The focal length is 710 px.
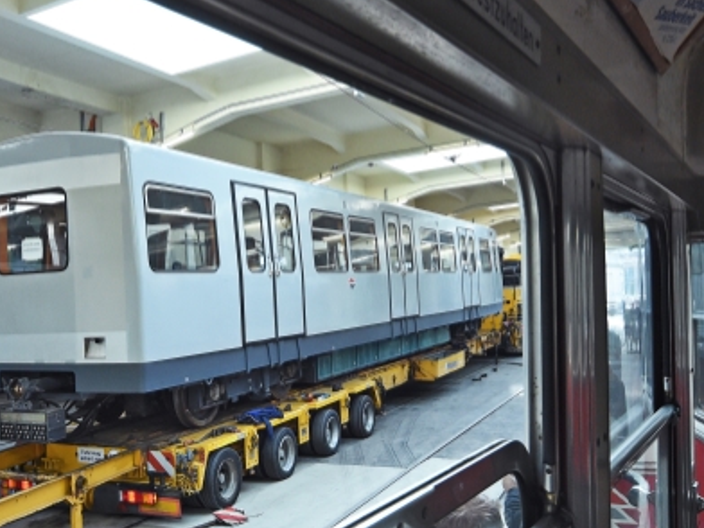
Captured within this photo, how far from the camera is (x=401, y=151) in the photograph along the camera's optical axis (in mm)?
9827

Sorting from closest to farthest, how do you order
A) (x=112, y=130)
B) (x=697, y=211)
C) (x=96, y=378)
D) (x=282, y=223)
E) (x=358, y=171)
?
(x=697, y=211)
(x=96, y=378)
(x=282, y=223)
(x=112, y=130)
(x=358, y=171)

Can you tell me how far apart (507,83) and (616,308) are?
1408mm

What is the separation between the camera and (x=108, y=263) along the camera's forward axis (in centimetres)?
570

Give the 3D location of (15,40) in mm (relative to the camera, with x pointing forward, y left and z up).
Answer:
(6138, 2887, 1910)

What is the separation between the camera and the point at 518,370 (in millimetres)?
15437

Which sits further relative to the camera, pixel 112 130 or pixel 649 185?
pixel 112 130

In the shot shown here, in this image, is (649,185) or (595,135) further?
(649,185)

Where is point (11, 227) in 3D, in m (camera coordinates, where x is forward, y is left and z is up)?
(6.04, 2.90, 0.31)

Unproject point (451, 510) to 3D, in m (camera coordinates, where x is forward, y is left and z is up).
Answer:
(1.10, -0.16, -0.39)

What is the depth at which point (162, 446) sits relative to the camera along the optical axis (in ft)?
18.9

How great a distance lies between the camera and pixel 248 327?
690 cm

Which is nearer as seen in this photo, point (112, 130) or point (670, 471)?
point (670, 471)

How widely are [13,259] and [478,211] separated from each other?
1727 cm

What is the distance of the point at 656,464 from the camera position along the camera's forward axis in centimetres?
235

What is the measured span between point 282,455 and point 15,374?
8.66ft

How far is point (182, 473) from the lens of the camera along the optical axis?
5.71 meters

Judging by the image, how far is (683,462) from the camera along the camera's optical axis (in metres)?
2.36

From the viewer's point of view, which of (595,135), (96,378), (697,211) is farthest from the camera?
(96,378)

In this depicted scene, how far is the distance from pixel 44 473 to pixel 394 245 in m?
5.72

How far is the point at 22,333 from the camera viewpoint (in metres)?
5.91

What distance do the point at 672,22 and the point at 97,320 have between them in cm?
501

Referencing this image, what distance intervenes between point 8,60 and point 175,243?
2223 mm
